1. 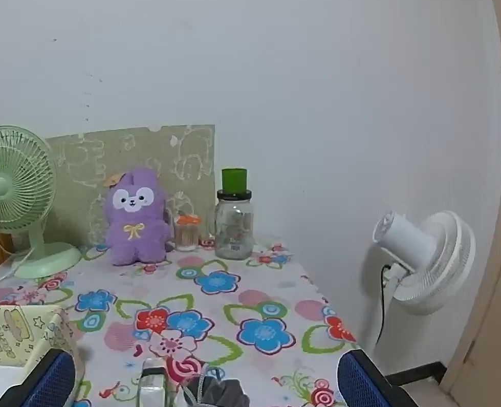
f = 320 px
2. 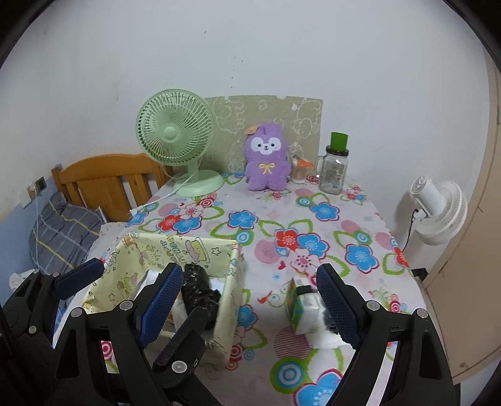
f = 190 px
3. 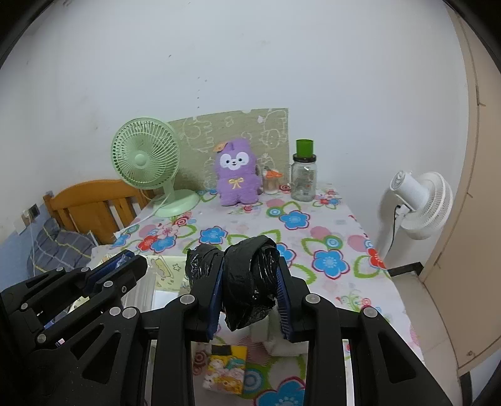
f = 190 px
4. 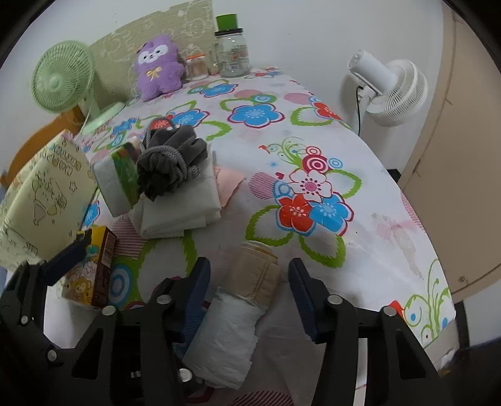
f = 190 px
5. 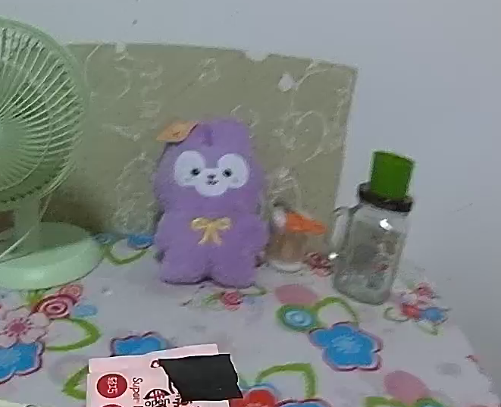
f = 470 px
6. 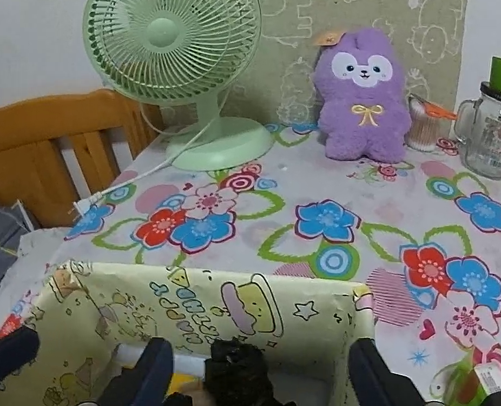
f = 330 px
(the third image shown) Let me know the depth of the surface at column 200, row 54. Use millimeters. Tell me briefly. Estimated at 469 millimetres.
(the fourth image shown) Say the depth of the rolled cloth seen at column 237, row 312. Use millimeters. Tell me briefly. 101 millimetres from the camera.
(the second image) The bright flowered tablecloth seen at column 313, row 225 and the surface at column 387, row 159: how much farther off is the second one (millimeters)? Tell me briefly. Looks like 155 millimetres.
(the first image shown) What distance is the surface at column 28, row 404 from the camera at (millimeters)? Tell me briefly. 53 millimetres, roughly.
